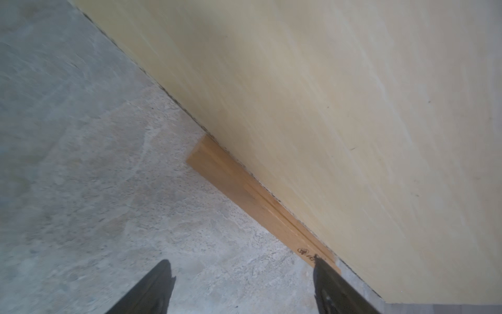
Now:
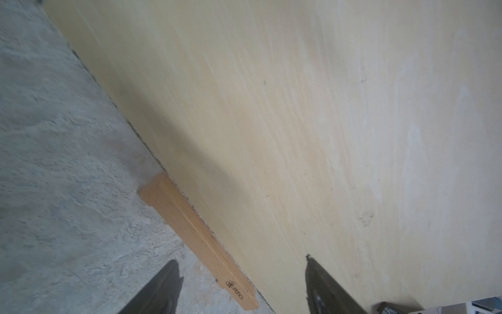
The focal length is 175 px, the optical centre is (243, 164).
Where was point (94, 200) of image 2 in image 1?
[233, 214]
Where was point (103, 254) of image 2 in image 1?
[241, 257]
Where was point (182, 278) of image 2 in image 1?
[293, 281]
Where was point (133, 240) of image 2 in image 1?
[258, 246]
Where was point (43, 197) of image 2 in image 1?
[207, 214]
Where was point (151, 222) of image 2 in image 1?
[269, 232]
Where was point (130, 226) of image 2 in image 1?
[256, 235]
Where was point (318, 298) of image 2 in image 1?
on the gripper
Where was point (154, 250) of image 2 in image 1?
[272, 256]
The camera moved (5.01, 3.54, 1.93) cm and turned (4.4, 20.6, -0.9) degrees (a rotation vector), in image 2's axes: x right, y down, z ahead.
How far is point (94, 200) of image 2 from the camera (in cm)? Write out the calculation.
In image 1: (233, 214)
Lens distortion: small
Corrected for the turn = (233, 214) rotated by (-4.4, -20.6, 0.9) degrees = (163, 234)
Shift in x = 163 − 94 = 69 px
Pixels from centre = 163 − 243 = -80 px
Depth = (focal length × move right − pixels from centre × move ahead) ÷ shift = (175 × 5.01 − (-80) × 1.93) ÷ 69 = (876.75 − (-154.4)) ÷ 69 = 1031.15 ÷ 69 = 14.9 cm
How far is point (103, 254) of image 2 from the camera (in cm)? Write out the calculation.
In image 1: (241, 257)
Lens distortion: small, but non-square pixels can throw off triangulation
Depth by eye ≈ 14.8 cm
